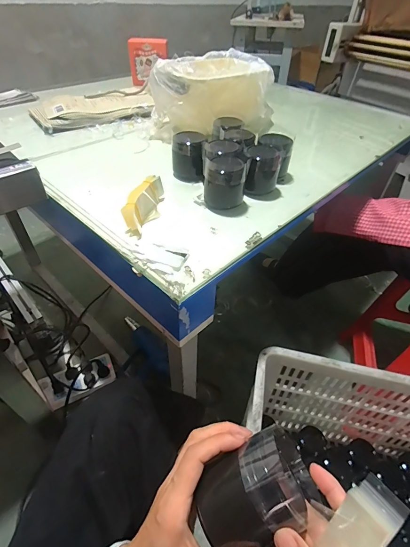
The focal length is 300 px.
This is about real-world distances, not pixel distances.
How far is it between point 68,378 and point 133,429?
1.799 ft

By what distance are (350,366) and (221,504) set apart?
1.479 feet

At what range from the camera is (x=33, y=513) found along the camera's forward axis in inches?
13.81

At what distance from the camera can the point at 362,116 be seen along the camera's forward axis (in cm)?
88.4

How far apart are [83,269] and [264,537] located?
1165 mm

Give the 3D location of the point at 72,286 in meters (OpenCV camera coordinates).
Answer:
(-0.538, 0.053, 1.225)

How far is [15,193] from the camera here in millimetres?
407

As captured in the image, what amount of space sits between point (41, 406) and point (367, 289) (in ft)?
3.954

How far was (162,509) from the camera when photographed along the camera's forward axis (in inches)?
8.57

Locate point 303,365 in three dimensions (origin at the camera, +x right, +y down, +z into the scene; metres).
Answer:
(0.200, 0.186, 0.610)

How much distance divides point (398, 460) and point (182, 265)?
0.757 m

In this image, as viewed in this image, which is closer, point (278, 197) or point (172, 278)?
point (172, 278)

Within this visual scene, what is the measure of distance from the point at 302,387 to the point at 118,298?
2.391 ft

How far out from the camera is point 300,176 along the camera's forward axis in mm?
610

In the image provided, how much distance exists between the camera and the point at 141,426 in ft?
1.412

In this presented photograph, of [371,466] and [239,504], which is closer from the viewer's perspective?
[239,504]

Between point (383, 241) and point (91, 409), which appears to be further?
point (383, 241)

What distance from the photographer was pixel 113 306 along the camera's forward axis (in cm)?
113.4

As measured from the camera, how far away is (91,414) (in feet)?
1.424

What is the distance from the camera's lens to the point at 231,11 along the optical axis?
4.866ft

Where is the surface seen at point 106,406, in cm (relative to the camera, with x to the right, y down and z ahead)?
(-14.3, 19.2, 43.6)

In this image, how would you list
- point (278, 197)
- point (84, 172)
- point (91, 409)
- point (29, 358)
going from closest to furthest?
point (91, 409) < point (278, 197) < point (84, 172) < point (29, 358)

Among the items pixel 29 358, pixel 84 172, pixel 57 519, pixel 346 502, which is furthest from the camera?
pixel 29 358
